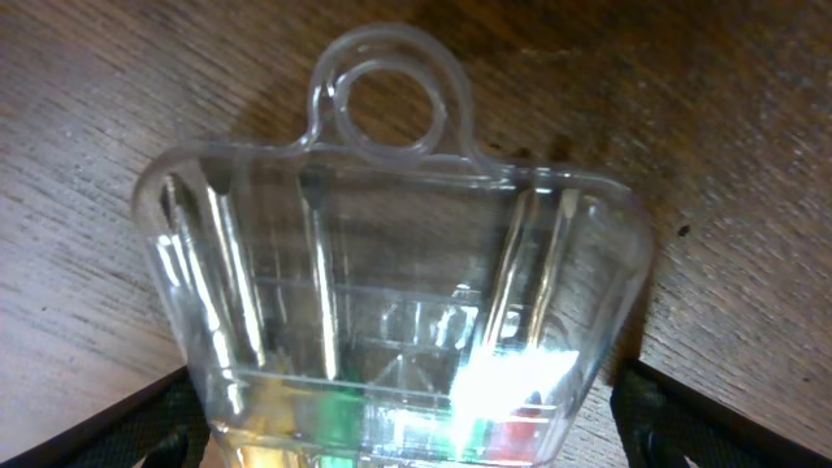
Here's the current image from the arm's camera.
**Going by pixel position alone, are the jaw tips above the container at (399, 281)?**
no

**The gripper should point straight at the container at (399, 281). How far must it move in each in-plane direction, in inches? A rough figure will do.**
left by 0 / up by 1

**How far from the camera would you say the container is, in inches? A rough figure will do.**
3

